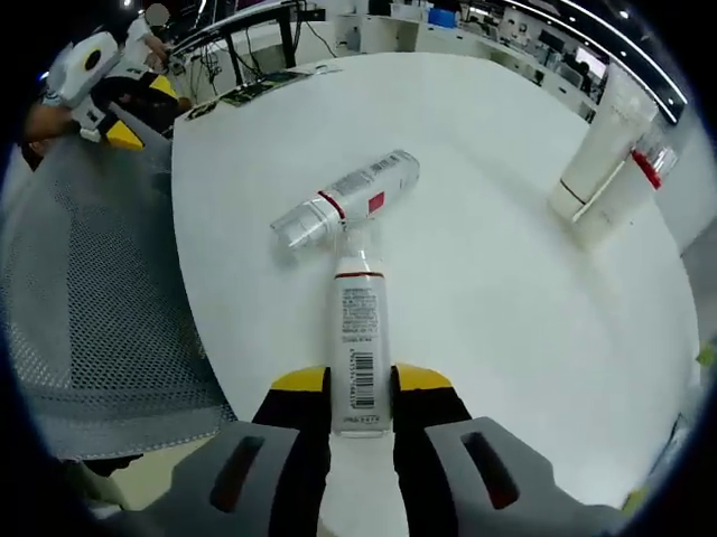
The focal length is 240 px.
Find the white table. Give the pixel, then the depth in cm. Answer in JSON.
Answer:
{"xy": [504, 302], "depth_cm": 15.5}

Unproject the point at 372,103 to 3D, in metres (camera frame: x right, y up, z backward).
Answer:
(0.017, 0.230, -0.282)

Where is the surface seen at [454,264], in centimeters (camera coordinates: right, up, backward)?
(7.0, 0.0, -16.8)

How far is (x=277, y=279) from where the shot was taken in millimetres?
161

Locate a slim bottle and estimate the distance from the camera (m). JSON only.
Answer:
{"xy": [361, 337], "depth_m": 0.115}

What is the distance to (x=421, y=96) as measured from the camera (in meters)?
0.304

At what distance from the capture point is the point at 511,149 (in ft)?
0.818

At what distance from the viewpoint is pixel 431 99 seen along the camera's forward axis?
0.302 m

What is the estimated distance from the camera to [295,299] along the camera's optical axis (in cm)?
15.4

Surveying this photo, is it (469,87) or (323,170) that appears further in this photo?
(469,87)

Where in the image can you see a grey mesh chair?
(78,280)

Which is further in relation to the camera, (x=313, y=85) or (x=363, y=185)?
(x=313, y=85)

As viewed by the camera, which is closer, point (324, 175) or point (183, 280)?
point (183, 280)

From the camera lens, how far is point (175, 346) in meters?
0.128

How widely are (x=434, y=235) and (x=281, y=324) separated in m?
0.130

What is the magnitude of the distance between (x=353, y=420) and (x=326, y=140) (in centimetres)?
25.5

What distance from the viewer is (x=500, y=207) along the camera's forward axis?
7.76 inches

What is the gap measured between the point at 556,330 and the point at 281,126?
367 mm

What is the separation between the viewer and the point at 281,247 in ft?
0.564
